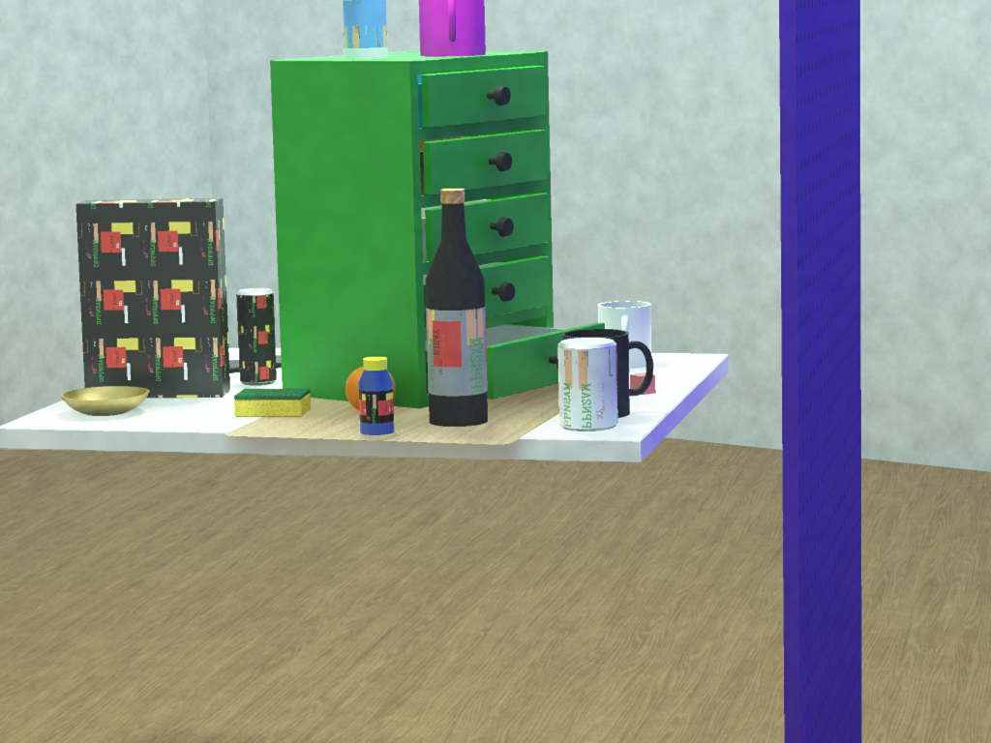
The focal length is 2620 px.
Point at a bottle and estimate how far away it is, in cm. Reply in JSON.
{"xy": [375, 398], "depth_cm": 330.3}
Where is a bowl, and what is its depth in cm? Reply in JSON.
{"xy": [105, 400], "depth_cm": 346.9}
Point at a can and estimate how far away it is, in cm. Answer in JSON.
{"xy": [587, 384], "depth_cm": 328.8}
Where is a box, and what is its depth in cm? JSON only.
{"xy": [154, 295], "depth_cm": 361.9}
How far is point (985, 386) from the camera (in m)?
6.262
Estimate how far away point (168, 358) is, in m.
3.631
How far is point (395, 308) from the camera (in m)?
3.501
